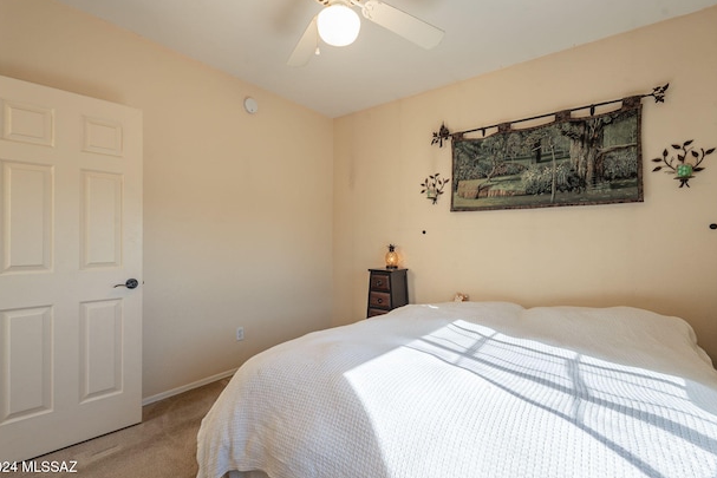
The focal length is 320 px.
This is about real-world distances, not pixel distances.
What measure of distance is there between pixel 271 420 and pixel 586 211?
243 cm

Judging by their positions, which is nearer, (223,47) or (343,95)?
(223,47)

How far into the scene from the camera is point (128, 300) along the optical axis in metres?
2.05

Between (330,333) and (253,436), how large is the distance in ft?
2.00

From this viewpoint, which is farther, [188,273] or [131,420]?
[188,273]

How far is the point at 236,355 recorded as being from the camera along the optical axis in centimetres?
289

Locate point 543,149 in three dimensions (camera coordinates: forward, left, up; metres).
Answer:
(2.47, -1.40, 0.68)

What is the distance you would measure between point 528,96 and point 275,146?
7.48 feet

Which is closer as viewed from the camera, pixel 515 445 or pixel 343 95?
pixel 515 445

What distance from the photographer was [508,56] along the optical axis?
2504 millimetres

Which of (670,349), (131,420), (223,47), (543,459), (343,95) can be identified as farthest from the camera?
(343,95)

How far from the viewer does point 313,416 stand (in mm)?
1020

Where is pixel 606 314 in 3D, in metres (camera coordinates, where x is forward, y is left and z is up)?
(1.85, -1.40, -0.43)

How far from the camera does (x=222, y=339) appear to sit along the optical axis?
278cm

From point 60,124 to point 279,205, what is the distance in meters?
1.73

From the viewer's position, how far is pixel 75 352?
184cm

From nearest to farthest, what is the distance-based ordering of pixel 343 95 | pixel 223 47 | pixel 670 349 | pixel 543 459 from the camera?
pixel 543 459, pixel 670 349, pixel 223 47, pixel 343 95

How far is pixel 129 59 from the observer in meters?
2.24

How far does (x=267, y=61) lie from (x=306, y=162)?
1.12 m

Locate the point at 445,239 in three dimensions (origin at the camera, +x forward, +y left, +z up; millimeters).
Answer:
(2967, -799, 1)

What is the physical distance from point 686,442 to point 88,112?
294 centimetres

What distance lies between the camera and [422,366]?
3.99ft

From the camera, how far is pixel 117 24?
2150 mm
